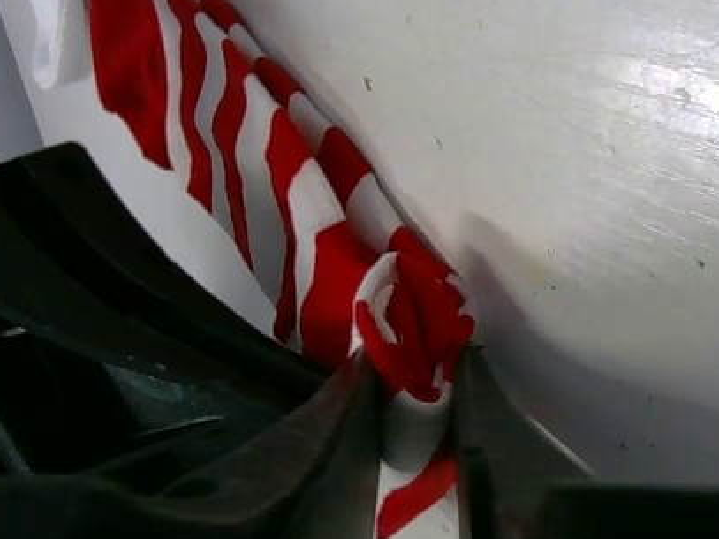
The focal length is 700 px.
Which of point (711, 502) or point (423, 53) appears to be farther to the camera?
point (423, 53)

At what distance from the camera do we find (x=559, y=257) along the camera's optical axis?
0.387 feet

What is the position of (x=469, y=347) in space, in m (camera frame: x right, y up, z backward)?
(0.022, -0.016, -0.139)

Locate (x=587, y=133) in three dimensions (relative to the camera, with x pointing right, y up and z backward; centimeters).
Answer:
(3.5, 2.1, -10.3)

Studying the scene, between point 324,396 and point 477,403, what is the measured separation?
0.97 inches

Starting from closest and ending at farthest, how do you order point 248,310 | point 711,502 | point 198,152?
point 711,502 < point 198,152 < point 248,310

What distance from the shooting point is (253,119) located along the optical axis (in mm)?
177

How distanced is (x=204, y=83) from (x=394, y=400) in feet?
0.359

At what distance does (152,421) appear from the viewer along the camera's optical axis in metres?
0.174

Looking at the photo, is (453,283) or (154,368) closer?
(453,283)

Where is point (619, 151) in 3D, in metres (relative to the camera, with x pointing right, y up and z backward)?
(0.038, 0.018, -0.099)

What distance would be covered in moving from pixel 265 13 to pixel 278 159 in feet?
0.136

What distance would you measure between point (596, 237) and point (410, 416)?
0.052m

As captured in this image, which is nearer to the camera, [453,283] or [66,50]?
[453,283]

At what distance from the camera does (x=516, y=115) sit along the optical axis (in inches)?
4.52

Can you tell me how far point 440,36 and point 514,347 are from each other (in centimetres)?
6.2

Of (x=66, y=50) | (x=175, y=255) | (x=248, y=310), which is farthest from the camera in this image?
(x=175, y=255)

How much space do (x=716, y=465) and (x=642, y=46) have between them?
0.214 feet

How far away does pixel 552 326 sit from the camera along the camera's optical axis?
126mm

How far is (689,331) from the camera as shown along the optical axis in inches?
3.88

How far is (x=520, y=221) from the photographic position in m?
0.124

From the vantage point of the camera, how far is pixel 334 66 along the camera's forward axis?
0.526 ft

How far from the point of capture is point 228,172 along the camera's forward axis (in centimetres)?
19.6
